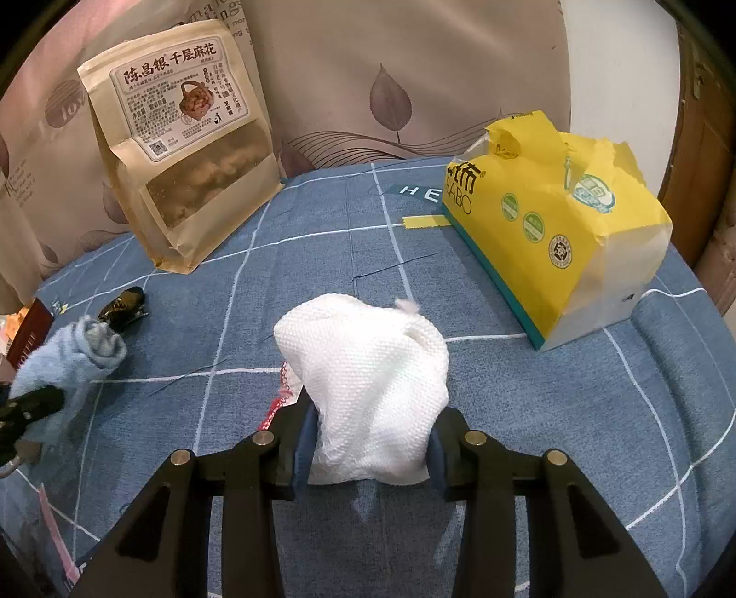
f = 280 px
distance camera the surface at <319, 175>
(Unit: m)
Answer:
0.317 m
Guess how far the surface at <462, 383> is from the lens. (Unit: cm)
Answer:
12.9 cm
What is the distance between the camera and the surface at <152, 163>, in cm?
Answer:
15.5 cm
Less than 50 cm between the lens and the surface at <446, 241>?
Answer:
yes
